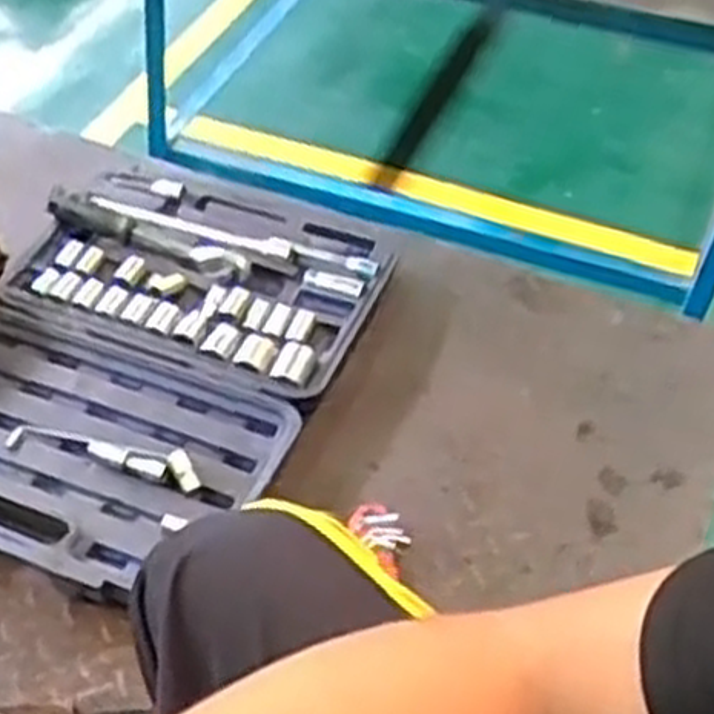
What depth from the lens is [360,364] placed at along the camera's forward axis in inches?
46.31

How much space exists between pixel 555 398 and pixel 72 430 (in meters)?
0.476

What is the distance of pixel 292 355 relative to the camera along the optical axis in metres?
1.162

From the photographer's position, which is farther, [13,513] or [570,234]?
[570,234]

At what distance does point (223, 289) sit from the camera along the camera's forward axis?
123.3 centimetres

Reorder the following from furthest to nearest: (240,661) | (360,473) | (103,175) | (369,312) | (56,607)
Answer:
(103,175) → (369,312) → (360,473) → (56,607) → (240,661)

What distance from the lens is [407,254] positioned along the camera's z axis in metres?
1.271

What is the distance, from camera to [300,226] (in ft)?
4.272

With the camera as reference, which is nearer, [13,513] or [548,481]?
[13,513]

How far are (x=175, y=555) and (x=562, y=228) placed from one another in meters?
1.927

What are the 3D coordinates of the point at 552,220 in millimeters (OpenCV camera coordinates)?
(379, -263, 2420)

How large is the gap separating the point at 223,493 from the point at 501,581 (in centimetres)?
25.7

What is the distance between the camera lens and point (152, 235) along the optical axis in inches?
50.58

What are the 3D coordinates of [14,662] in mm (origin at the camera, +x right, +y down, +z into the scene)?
(-285, 254, 935)

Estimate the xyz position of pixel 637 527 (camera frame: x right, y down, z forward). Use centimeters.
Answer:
(25.2, 15.6, 108.2)

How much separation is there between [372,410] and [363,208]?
112.3 cm

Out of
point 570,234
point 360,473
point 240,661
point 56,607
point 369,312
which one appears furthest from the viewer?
point 570,234

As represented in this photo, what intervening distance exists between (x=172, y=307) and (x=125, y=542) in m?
0.294

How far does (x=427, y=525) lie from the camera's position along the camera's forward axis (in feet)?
3.447

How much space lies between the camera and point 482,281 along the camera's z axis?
124.4 cm

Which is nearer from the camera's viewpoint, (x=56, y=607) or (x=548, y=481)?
(x=56, y=607)

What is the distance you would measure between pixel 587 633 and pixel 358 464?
0.755 meters

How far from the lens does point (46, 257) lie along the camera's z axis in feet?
4.109
